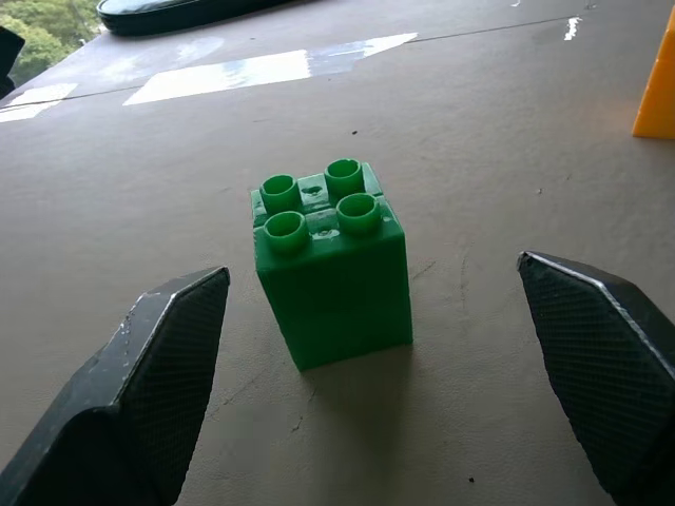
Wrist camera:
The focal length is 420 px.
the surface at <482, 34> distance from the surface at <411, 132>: 5.1 in
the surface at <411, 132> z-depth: 7.7 in
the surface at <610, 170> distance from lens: 5.9 in
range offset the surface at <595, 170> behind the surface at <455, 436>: 2.3 in
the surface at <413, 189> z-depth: 6.4 in
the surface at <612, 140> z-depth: 6.4 in
